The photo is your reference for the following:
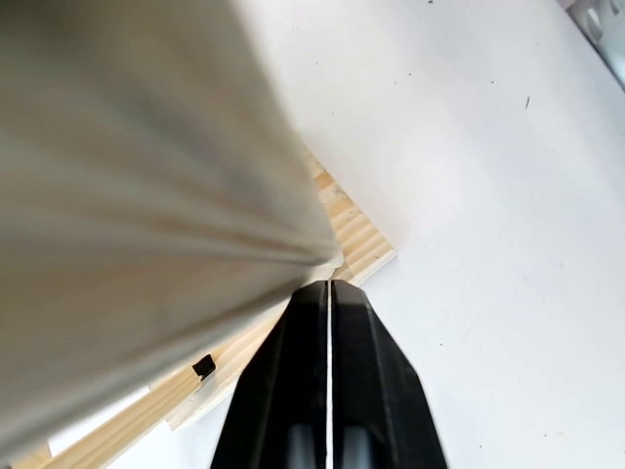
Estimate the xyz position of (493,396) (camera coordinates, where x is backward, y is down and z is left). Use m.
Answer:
(-0.198, 0.092, -0.114)

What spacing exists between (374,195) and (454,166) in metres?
0.060

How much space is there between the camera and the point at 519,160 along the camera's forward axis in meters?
0.205

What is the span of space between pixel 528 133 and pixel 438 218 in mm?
82

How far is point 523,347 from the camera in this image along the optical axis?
19.5 cm

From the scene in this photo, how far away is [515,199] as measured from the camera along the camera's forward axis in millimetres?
204

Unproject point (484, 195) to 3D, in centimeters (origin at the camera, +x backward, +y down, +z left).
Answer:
(-20.9, -4.4, -11.4)

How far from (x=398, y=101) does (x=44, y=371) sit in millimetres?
257

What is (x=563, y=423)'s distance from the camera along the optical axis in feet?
0.607

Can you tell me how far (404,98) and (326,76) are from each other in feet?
0.231

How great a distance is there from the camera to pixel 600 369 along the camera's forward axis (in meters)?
0.182

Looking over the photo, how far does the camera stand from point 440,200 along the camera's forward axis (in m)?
0.217

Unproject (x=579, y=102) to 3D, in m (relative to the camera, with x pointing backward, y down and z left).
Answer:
(-0.197, -0.105, -0.173)

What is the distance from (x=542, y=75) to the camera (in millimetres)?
205

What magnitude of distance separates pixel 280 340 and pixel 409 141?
0.207 m

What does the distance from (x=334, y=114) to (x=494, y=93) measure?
0.388ft

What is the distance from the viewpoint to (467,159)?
0.702 ft

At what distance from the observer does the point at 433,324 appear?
0.694ft
